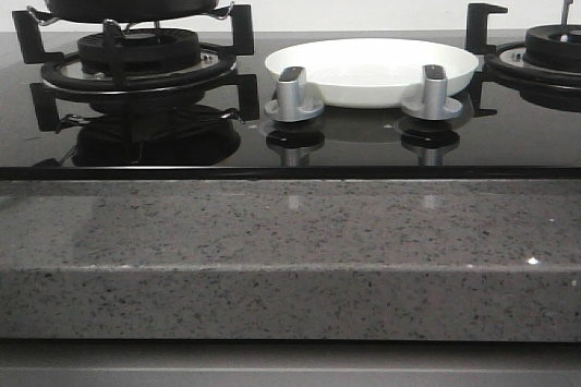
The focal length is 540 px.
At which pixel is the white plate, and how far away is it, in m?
(376, 77), 0.272 m
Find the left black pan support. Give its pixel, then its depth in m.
(218, 76), 0.492 m
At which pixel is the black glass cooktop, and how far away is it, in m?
(252, 125), 0.837 m
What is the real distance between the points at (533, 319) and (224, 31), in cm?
67.1
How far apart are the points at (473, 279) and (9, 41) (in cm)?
83.9
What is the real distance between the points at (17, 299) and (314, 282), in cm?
13.4
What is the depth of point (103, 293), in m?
0.238
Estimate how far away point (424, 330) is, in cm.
24.3
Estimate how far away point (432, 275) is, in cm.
23.1
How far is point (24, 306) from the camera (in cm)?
24.1
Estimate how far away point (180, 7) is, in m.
0.455
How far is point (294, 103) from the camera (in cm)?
34.7
